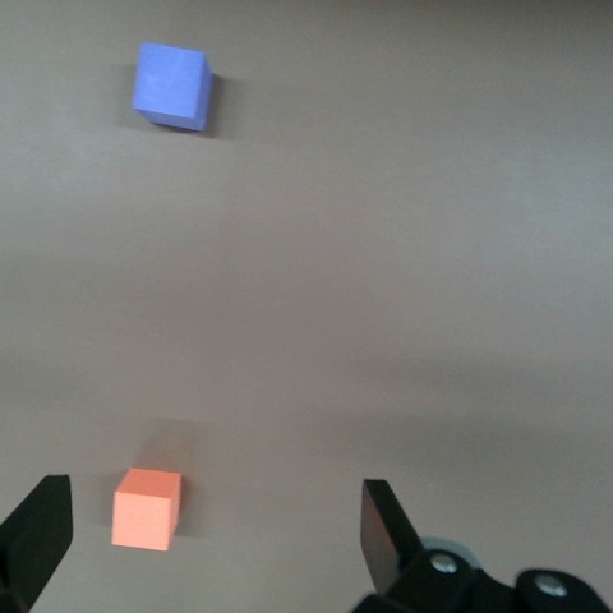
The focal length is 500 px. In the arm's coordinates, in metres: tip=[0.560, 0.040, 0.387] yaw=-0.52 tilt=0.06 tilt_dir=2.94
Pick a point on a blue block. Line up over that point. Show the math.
Blue block: pixel (175, 77)
Spot straight below the gripper: (259, 315)
Offset right in the image ≈ -0.074 m
Offset up in the image ≈ 0.233 m
Image right, in the arm's axes = (cos(yaw), sin(yaw)) = (cos(-0.52), sin(-0.52)) = (0.868, -0.497)
Image up, in the arm's axes = (-sin(yaw), cos(yaw)) = (0.497, 0.868)
Move = offset right × image right + offset up × image up = -0.074 × (0.868, -0.497) + 0.233 × (0.497, 0.868) = (0.052, 0.239) m
Goal = tip + move = (0.560, 0.040) + (0.052, 0.239) = (0.612, 0.279) m
Distance to move = √(0.052² + 0.239²) = 0.245 m
Lined up before the move (within 0.02 m)? 0.245 ≥ 0.02, so no
